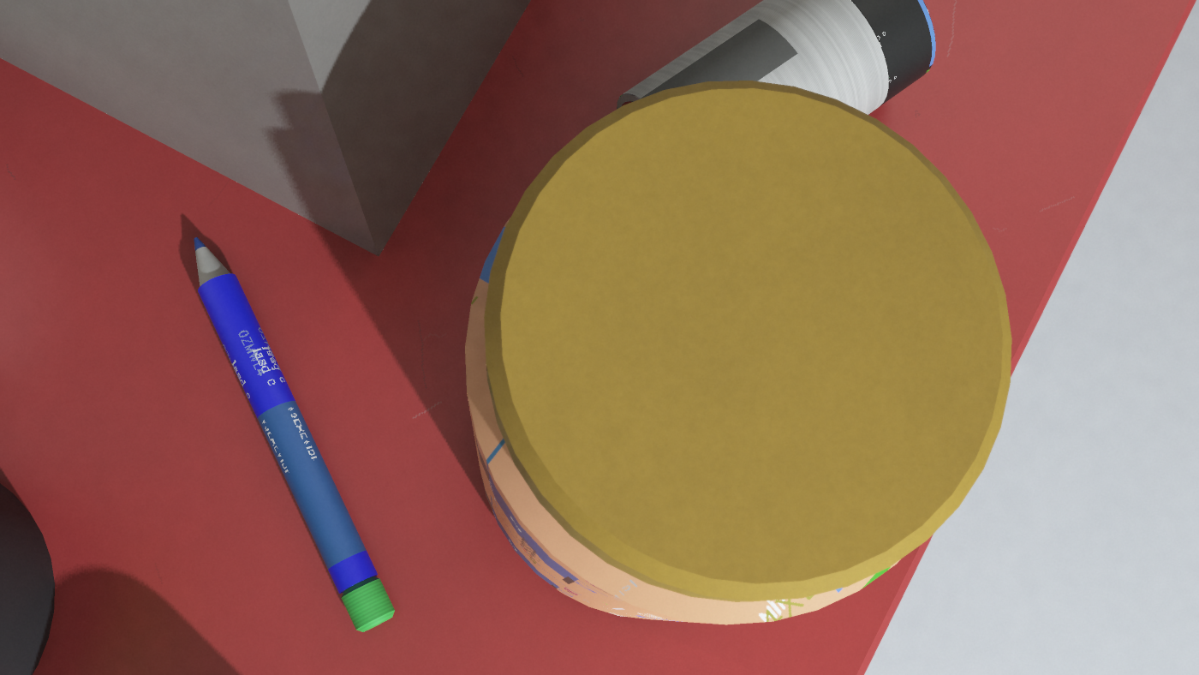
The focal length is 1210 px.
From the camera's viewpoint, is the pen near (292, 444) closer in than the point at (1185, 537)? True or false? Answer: True
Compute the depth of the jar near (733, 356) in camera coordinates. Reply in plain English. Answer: I'd estimate 14.6 centimeters.
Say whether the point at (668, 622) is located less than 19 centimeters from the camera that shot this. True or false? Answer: False
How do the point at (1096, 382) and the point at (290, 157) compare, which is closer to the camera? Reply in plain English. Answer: The point at (290, 157) is in front.
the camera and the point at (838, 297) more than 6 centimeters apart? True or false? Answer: True
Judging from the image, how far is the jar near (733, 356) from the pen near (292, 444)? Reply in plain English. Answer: Estimated: 12.4 centimeters.
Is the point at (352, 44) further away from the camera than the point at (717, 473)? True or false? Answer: True
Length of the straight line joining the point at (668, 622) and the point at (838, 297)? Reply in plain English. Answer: Around 11.8 centimeters, point to point.
